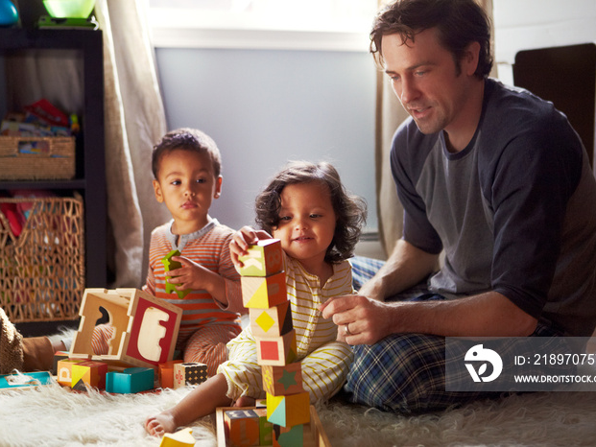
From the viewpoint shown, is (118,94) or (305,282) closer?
(305,282)

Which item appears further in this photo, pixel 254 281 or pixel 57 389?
pixel 57 389

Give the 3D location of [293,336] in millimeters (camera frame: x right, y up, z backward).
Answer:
(-8, -181, -998)

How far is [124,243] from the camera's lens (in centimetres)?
214

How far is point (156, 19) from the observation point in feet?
7.61

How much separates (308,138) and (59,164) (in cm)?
96

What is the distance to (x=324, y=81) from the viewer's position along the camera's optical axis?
96.8 inches

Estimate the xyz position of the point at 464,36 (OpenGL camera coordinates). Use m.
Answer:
(0.36, 0.40, -1.35)

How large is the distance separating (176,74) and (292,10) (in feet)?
1.73

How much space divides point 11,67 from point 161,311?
1.23m

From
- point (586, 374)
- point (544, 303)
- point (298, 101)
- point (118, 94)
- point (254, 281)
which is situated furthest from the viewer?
point (298, 101)

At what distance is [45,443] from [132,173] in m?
1.25

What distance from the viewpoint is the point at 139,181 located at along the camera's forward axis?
222cm

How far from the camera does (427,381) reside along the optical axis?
3.88 feet

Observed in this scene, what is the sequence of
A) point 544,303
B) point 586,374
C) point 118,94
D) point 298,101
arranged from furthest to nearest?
1. point 298,101
2. point 118,94
3. point 586,374
4. point 544,303

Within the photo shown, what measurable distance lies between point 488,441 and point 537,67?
1.43 metres

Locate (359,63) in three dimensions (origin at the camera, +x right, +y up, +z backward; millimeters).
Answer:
(244, 635, -2472)

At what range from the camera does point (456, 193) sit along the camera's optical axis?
1.41 meters

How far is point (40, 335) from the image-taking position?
1937mm

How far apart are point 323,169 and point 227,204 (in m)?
1.09

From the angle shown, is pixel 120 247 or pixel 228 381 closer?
pixel 228 381

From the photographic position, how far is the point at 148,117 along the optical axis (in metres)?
2.22

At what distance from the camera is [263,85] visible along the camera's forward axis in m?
2.41
